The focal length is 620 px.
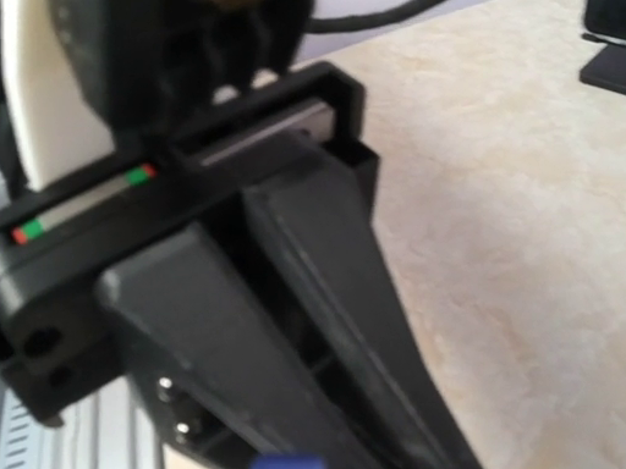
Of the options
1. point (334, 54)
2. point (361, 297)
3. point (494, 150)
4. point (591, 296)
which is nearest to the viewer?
point (361, 297)

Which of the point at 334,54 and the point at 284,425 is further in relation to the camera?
the point at 334,54

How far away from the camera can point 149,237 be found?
107 millimetres

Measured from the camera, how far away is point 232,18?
3.26 inches

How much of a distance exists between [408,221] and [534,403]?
0.602 ft

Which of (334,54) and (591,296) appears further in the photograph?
(334,54)

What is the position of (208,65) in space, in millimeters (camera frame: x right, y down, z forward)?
(-14, -23, 83)

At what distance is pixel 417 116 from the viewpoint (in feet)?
1.908

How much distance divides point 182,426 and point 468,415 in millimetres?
259

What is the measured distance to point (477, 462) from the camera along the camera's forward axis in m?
0.104

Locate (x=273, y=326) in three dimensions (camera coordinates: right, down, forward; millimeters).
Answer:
(-7, 16, 107)

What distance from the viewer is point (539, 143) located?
50.9cm

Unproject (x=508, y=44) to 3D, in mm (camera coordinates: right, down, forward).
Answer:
(208, -202, 637)

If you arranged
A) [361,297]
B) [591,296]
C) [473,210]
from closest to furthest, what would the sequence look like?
1. [361,297]
2. [591,296]
3. [473,210]

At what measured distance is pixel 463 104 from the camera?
0.576 m

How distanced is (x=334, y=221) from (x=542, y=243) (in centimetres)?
35.2

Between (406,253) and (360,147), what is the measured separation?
312 millimetres

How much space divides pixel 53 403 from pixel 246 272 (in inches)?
2.09

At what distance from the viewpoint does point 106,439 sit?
40.0cm

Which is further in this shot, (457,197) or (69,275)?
(457,197)

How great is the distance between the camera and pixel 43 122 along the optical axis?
0.108m

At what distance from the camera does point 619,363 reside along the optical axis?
34.7cm

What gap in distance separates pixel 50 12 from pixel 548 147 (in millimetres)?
481
